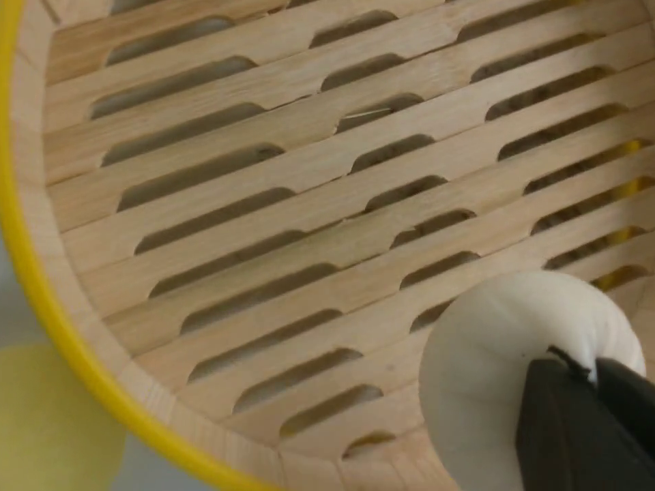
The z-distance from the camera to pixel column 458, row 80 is twenty-one centimetres.
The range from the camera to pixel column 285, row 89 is nineteen centimetres.
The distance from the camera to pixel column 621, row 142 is twenty-one centimetres.
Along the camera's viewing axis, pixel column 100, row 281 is eighteen centimetres out.
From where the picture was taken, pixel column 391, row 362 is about nineteen centimetres away.
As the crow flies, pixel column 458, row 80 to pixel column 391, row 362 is ten centimetres.
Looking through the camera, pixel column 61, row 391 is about eighteen centimetres away.
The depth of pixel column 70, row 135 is eighteen centimetres.
